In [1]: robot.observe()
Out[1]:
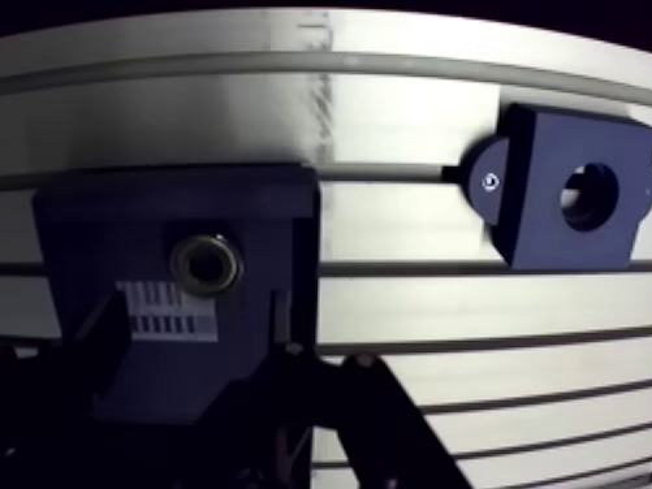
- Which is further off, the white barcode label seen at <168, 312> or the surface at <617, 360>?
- the surface at <617, 360>
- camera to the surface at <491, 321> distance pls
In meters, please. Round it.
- 0.27 m
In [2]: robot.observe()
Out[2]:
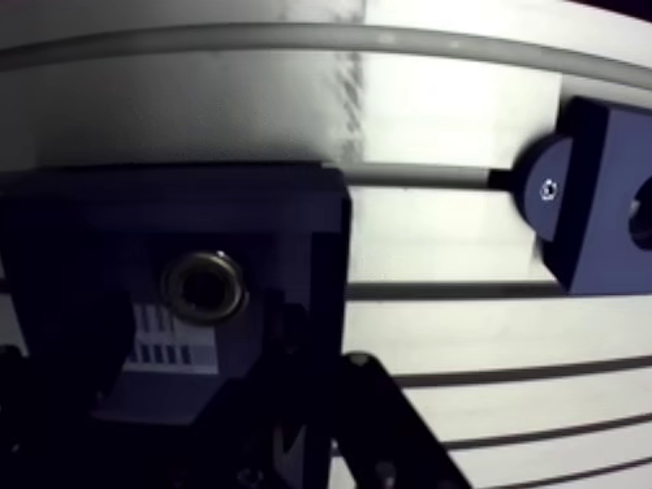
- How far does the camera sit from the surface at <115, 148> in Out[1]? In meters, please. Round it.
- 0.21 m
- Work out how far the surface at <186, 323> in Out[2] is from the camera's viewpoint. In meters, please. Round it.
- 0.19 m
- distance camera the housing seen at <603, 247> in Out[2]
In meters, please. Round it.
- 0.17 m
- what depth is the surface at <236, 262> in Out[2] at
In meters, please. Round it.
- 0.18 m
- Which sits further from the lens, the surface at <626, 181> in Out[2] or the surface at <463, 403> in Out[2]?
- the surface at <463, 403> in Out[2]
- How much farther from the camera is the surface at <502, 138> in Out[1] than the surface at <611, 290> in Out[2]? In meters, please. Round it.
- 0.03 m
